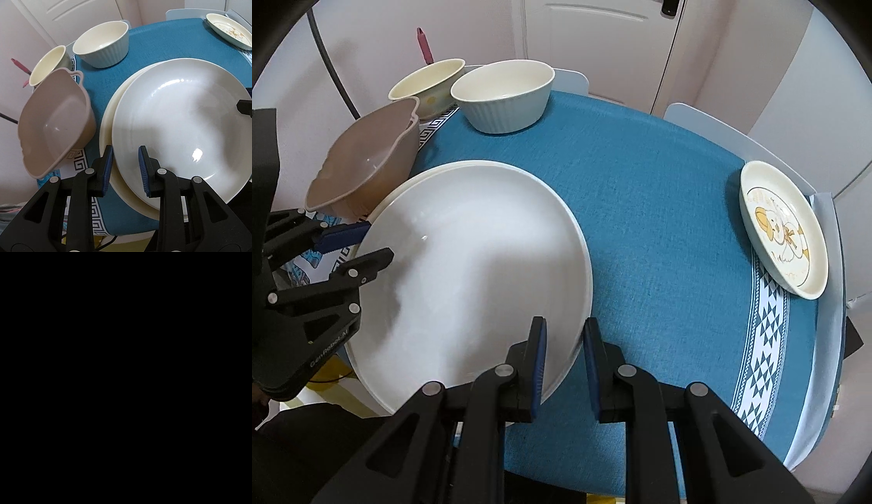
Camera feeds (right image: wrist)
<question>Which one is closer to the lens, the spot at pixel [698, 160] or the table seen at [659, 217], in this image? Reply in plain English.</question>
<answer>The table seen at [659, 217], by the look of it.</answer>
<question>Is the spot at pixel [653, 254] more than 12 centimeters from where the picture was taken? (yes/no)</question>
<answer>yes</answer>
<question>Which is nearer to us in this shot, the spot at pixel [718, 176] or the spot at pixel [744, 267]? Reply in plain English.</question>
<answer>The spot at pixel [744, 267] is closer.</answer>
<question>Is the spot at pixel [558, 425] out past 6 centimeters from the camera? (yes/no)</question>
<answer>yes</answer>
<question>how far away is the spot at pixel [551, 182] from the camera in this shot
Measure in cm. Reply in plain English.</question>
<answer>I'd estimate 20.4 centimeters.</answer>
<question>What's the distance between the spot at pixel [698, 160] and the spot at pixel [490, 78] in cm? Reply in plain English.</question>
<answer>Around 26.5 centimeters, point to point.</answer>
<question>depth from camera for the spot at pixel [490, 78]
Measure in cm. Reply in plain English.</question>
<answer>Approximately 21.6 centimeters.</answer>
